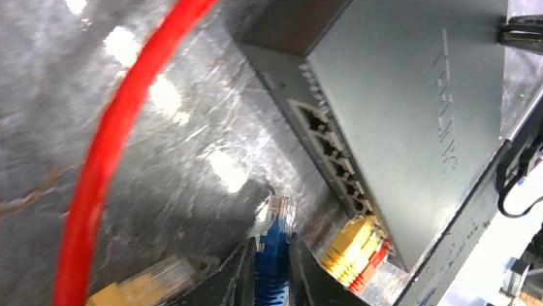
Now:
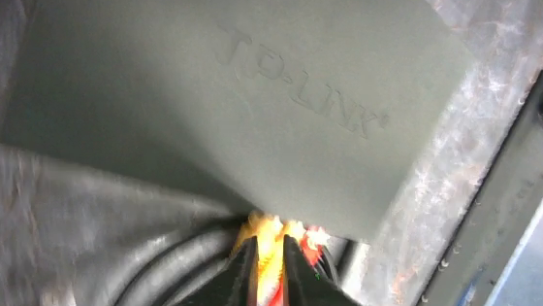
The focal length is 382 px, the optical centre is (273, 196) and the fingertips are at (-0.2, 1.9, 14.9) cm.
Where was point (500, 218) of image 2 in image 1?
[454, 251]
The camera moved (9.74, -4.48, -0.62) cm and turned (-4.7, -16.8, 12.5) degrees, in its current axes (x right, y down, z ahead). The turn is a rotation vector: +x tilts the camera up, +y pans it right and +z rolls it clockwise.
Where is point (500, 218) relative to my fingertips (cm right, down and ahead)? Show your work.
Match in image 1: (454, 251)
Lens distortion: small
Corrected for the turn = (454, 251) rotated by (4.7, 16.8, -12.5) degrees = (623, 165)
Parallax in x = 623 − 500 = 123 px
Pixels from centre = 623 − 273 = 350 px
Depth = (focal length × move right − pixels from centre × move ahead) ÷ parallax = (382 × 9.74 − 350 × (-0.62)) ÷ 123 = (3720.68 − (-217)) ÷ 123 = 3937.68 ÷ 123 = 32.0 cm
Right of the camera ≈ 19.3 cm
Down from the camera ≈ 1.8 cm
Offset = (right, down, depth) − fingertips = (19.3, 1.8, 32.0) − (-0.2, 1.9, 14.9) = (19.5, -0.1, 17.1) cm
Is that point where the fingertips would close? no
